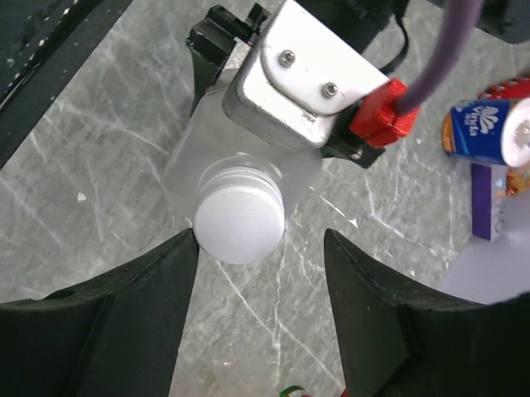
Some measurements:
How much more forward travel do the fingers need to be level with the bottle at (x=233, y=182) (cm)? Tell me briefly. I'd say 0.8 centimetres.
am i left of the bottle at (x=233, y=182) No
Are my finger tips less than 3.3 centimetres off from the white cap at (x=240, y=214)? Yes
